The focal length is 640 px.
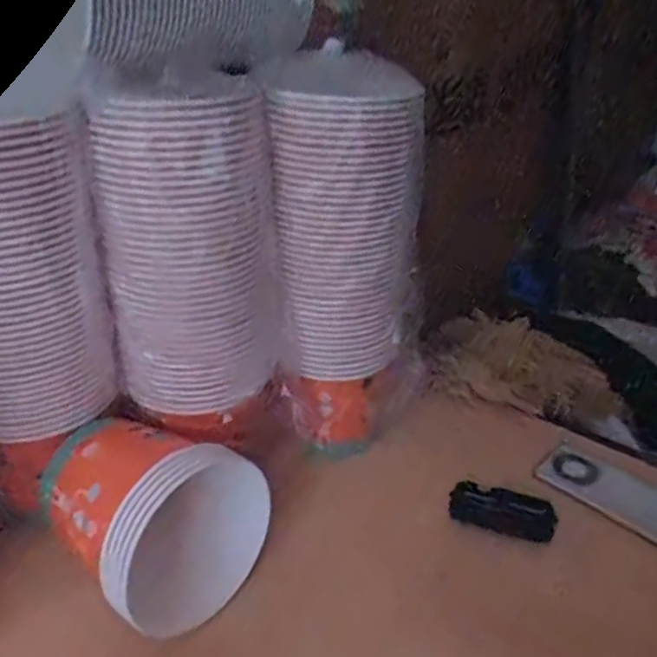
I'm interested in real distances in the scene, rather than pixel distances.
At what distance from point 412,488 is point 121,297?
0.419 metres

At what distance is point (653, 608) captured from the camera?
76.4 centimetres

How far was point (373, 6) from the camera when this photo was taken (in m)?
0.585

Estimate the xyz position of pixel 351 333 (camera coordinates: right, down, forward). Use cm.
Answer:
(2.5, 0.5, 69.0)

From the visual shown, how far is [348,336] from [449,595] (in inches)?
15.60

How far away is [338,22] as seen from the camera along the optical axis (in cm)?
64.3

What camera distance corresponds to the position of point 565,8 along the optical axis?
26.8 centimetres

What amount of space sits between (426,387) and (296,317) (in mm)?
208

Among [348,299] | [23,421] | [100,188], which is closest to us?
[100,188]

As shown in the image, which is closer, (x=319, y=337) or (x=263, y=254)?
(x=263, y=254)

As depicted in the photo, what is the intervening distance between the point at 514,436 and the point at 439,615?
0.265 m

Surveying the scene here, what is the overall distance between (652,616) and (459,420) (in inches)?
12.86

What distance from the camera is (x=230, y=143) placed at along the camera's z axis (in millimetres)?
536

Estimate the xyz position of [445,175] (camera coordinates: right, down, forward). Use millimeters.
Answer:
(119, -156, 650)

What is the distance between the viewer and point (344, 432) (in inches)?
29.05

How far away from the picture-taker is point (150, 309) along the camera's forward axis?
58.5 cm

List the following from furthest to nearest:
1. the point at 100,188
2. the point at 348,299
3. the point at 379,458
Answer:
1. the point at 379,458
2. the point at 348,299
3. the point at 100,188

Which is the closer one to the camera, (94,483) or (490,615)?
(94,483)

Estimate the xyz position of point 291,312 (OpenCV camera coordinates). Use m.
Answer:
(-0.038, -0.017, 0.654)

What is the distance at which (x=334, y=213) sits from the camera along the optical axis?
622 mm

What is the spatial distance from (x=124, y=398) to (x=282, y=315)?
0.604ft

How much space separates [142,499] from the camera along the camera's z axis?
0.515 m

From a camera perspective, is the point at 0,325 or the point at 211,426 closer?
the point at 0,325
